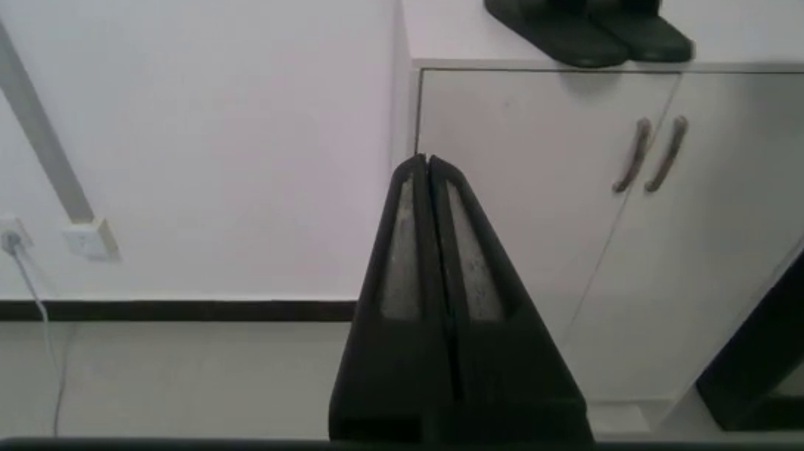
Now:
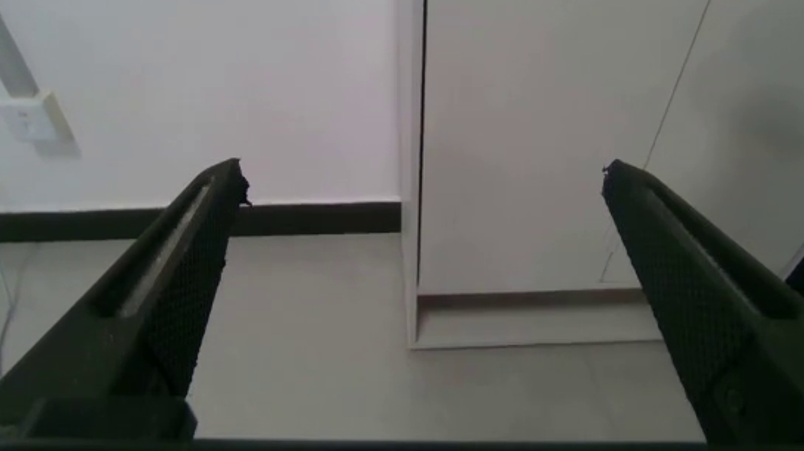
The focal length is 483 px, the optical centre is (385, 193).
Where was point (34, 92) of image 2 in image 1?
[91, 218]
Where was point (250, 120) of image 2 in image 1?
[266, 244]
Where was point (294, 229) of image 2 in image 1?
[296, 318]
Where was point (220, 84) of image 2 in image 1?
[244, 220]
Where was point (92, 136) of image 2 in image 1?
[134, 250]
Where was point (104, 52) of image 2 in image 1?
[151, 196]
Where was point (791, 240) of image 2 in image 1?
[673, 378]
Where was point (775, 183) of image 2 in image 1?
[659, 348]
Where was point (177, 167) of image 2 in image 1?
[203, 273]
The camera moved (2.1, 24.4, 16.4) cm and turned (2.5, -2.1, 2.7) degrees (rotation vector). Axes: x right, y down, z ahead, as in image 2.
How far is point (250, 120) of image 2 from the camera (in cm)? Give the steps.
Match in image 1: (266, 244)
Lens distortion: small
Corrected for the turn = (266, 244) rotated by (-2.5, 2.1, -2.7) degrees = (287, 270)
Parallax in y = 270 - 120 = 150 px
Pixels from centre = 270 - 193 = 77 px
Depth = (focal length * move down - pixels from centre * move ahead) / parallax = (483 * 24.4 - 77 * 16.4) / 150 = (11785.2 - 1262.8) / 150 = 10522.4 / 150 = 70.1 cm
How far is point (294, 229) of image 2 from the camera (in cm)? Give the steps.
Match in image 1: (296, 318)
Lens distortion: small
Corrected for the turn = (296, 318) rotated by (-2.5, 2.1, -2.7) degrees = (320, 344)
Parallax in y = 344 - 229 = 115 px
Pixels from centre = 344 - 193 = 151 px
Depth = (focal length * move down - pixels from centre * move ahead) / parallax = (483 * 24.4 - 151 * 16.4) / 115 = (11785.2 - 2476.4) / 115 = 9308.8 / 115 = 80.9 cm
